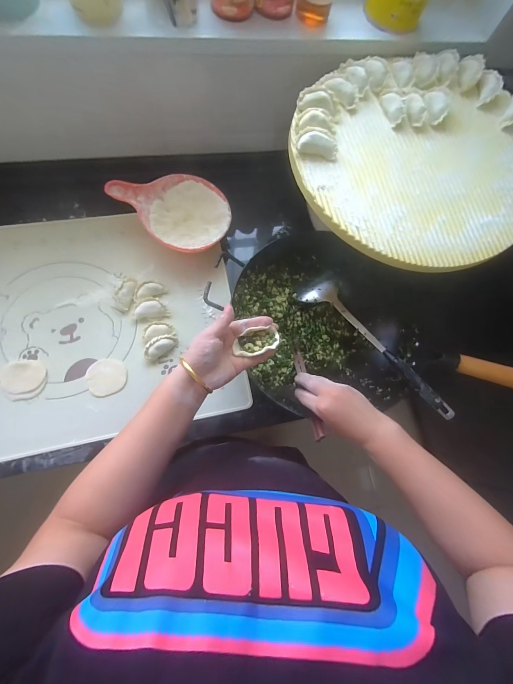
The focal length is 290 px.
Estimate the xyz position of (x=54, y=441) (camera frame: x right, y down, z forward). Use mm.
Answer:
(-339, 167, 485)

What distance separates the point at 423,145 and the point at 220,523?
590 millimetres

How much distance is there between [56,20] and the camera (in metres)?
0.43

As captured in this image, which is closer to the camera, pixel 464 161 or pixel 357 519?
pixel 357 519

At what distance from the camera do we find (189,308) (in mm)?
571

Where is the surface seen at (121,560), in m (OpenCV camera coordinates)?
(-0.090, 0.145, 0.192)

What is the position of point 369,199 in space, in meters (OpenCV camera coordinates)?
(0.168, -0.211, 0.430)

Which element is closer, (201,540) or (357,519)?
(201,540)

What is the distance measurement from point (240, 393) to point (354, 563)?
0.35 meters

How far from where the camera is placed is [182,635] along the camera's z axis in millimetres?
160

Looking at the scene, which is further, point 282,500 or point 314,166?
point 314,166

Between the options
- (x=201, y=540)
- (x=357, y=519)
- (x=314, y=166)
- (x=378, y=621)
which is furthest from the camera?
(x=314, y=166)

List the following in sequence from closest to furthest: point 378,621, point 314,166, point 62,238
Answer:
point 378,621 < point 314,166 < point 62,238

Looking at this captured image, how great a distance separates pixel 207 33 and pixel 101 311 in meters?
0.50

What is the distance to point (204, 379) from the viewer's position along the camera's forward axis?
0.35m

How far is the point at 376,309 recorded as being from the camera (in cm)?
56.8

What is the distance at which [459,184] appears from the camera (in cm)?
44.8

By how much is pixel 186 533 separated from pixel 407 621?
0.15 metres

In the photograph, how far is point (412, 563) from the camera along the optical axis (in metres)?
0.22

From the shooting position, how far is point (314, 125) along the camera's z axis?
1.430 feet

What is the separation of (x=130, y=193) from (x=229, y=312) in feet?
1.27

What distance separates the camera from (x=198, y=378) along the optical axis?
0.34 meters

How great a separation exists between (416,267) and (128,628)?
47.4 cm
